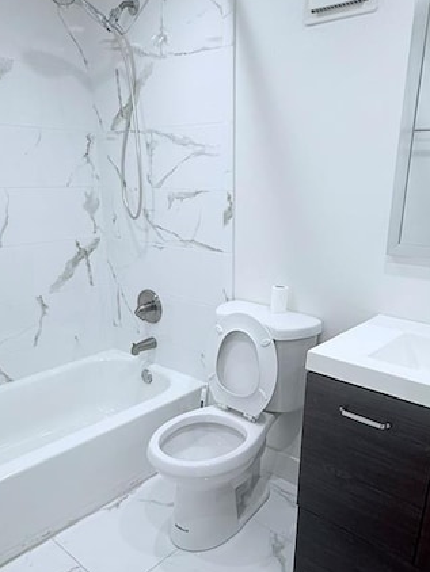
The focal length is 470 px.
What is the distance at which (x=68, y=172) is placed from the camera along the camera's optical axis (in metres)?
2.52

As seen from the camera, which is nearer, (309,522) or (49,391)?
(309,522)

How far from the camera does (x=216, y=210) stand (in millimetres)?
2103

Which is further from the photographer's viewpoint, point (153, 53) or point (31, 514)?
point (153, 53)

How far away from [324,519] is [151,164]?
1744 mm

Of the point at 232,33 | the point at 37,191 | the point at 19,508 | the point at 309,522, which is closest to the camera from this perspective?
the point at 309,522

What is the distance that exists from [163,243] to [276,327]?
876mm

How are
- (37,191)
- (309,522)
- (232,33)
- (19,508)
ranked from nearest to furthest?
(309,522), (19,508), (232,33), (37,191)

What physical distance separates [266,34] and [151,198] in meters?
0.87

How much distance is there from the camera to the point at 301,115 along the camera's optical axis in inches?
70.7

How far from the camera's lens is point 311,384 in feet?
4.25

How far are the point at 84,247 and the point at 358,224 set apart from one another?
151cm

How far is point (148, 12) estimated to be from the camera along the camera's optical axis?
2214 millimetres

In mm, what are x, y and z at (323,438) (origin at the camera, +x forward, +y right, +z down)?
(1291, 319, 454)

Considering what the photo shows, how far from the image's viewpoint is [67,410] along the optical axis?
98.7 inches

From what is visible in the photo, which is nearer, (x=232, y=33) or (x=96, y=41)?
(x=232, y=33)

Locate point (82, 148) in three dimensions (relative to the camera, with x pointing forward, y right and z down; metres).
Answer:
(2.57, -0.67, -0.66)

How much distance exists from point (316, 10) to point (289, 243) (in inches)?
29.7

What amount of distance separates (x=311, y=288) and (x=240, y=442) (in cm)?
67

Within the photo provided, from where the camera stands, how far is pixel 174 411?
2.13 m

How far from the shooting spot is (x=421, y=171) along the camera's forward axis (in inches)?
60.8

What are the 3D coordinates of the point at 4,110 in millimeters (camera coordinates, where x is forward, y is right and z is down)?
(2291, -925, -742)

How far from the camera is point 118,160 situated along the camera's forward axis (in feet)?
8.25
